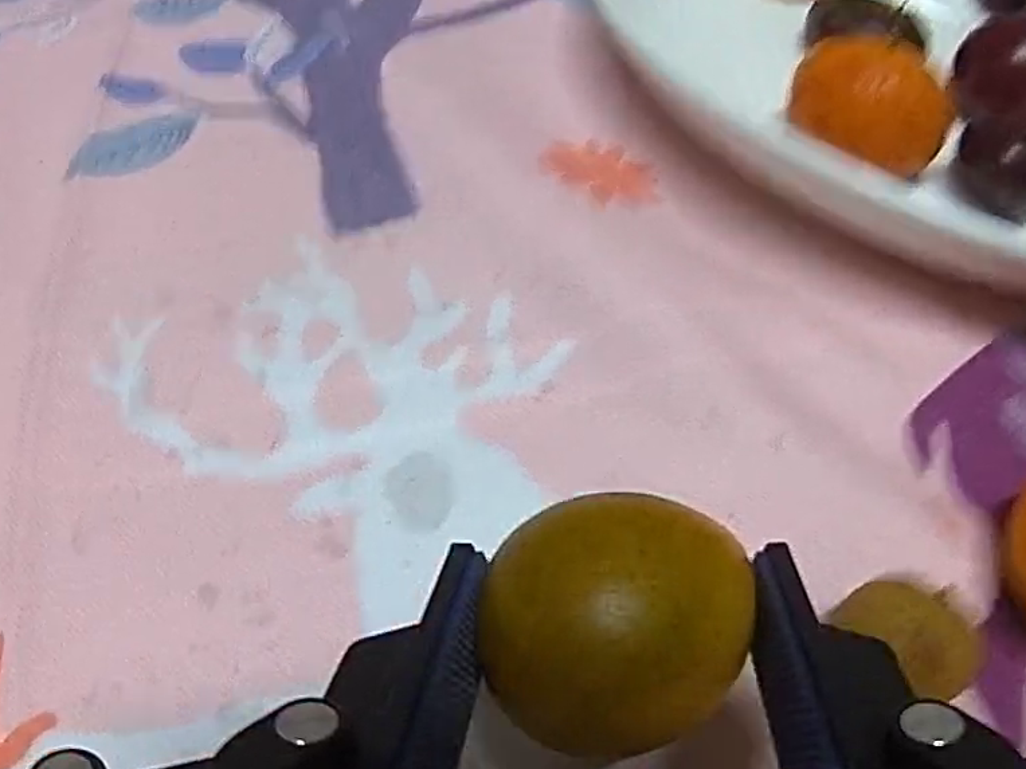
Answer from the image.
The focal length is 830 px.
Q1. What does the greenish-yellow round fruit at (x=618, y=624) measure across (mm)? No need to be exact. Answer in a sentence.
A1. I'd estimate 36 millimeters.

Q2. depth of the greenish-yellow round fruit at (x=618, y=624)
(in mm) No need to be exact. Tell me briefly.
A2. 100 millimeters.

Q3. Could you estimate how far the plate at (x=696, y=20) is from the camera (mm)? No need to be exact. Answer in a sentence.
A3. I'd estimate 261 millimeters.

